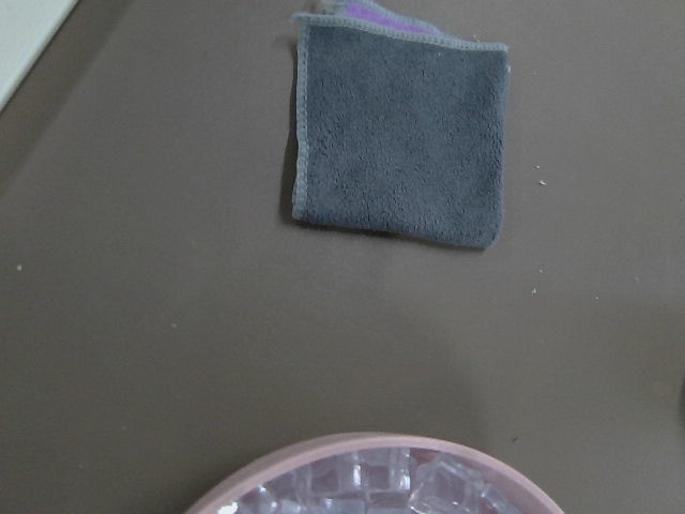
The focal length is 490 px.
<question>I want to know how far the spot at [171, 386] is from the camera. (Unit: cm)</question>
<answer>25 cm</answer>
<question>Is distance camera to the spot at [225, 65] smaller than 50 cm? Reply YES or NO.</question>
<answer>YES</answer>
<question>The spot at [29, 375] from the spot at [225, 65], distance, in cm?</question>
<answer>18 cm</answer>
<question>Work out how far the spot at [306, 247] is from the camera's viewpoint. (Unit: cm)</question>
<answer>27 cm</answer>
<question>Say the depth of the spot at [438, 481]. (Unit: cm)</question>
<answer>20 cm</answer>
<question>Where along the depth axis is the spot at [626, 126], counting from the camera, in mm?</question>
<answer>336 mm</answer>
